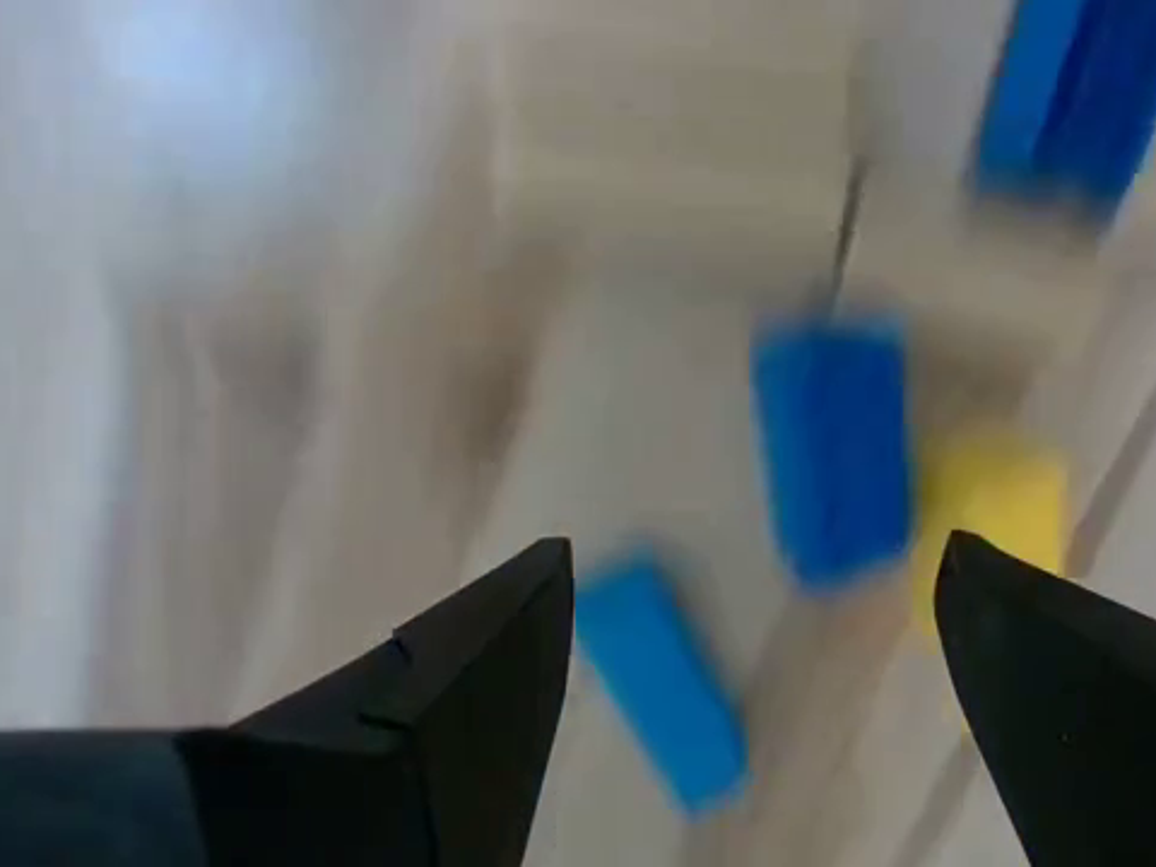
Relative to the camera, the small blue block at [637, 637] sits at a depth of 0.199m.
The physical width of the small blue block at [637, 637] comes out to 0.024m.
